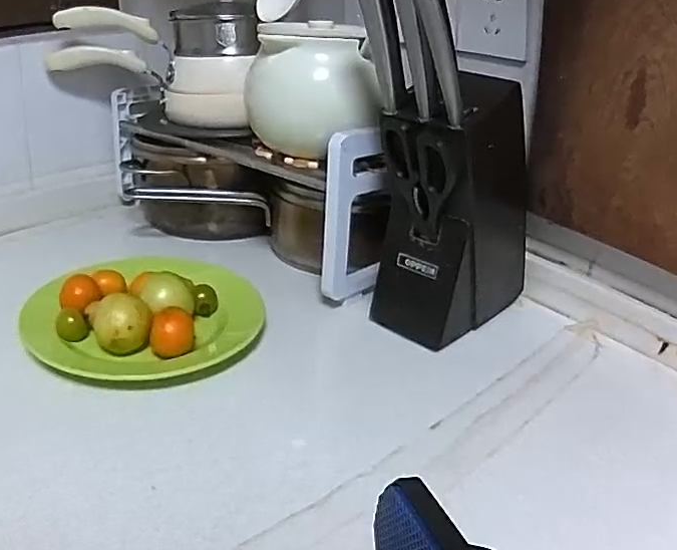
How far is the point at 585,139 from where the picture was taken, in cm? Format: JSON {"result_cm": 55.5}
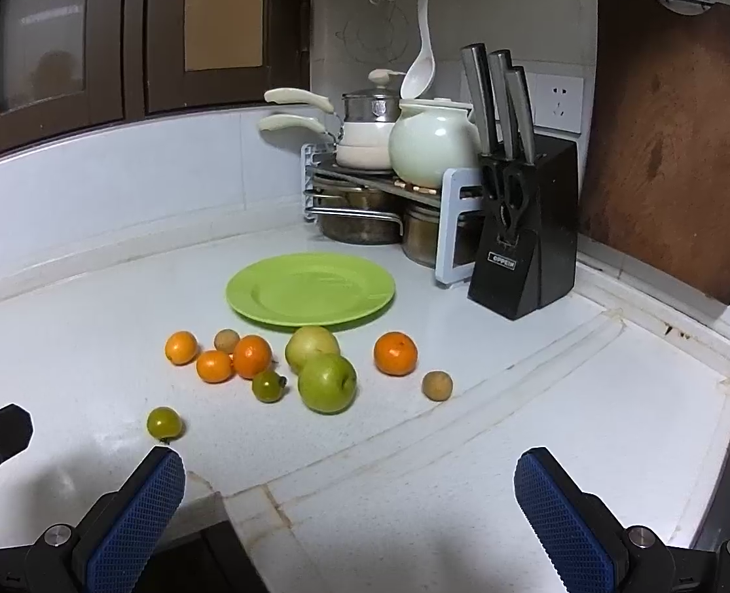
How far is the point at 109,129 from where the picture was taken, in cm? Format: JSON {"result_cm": 57.0}
